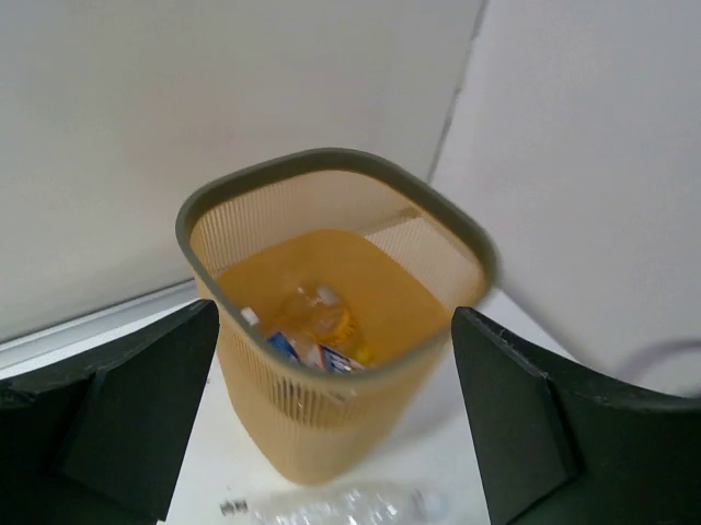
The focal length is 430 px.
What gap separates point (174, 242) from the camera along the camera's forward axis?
0.646 meters

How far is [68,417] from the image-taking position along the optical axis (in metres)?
0.073

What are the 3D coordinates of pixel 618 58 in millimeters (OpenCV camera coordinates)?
(334, -260, 531)

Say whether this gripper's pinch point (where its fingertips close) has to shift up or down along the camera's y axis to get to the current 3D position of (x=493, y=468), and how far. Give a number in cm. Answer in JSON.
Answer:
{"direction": "down", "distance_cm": 3.4}

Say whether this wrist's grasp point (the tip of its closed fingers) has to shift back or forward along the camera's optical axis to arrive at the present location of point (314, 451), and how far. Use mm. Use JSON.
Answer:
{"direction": "forward", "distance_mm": 268}

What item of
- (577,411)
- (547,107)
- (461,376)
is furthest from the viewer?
(547,107)

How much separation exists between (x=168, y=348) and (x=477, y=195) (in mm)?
757

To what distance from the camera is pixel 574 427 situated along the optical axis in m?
0.069

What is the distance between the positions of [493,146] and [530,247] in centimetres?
18.5

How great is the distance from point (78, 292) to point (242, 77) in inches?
15.02

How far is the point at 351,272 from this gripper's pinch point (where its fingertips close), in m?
0.433

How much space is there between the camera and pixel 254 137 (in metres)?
0.602

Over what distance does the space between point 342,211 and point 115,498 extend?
453 mm

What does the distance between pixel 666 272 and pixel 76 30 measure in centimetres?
73.4

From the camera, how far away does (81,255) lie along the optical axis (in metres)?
0.575

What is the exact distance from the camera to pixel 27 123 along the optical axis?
0.439 metres

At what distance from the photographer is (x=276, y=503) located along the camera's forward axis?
1.609 ft

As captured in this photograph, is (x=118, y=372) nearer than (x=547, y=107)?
Yes

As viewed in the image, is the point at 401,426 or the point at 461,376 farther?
the point at 401,426

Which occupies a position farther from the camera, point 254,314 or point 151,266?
point 151,266

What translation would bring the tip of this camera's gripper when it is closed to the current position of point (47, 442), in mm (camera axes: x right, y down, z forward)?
(-42, 11, -82)

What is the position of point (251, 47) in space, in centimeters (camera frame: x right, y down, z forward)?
(-11.9, -26.4, 51.5)

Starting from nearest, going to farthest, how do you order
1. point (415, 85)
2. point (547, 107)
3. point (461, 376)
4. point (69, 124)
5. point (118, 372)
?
point (118, 372) < point (461, 376) < point (69, 124) < point (547, 107) < point (415, 85)

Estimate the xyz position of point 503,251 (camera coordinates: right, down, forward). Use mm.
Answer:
(278, -28, 782)

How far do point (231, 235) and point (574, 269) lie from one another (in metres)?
0.525

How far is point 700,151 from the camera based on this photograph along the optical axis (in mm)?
489

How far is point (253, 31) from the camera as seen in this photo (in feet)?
1.650
